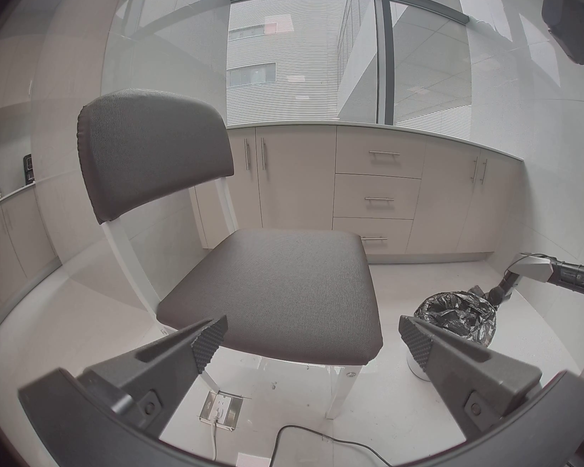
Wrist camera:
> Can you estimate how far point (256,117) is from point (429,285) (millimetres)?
Looks like 1603mm.
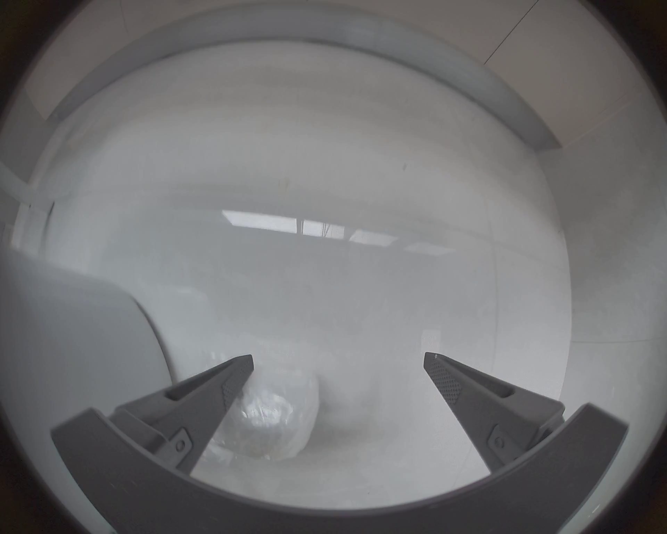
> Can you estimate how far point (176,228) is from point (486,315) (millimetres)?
Looks like 369mm.
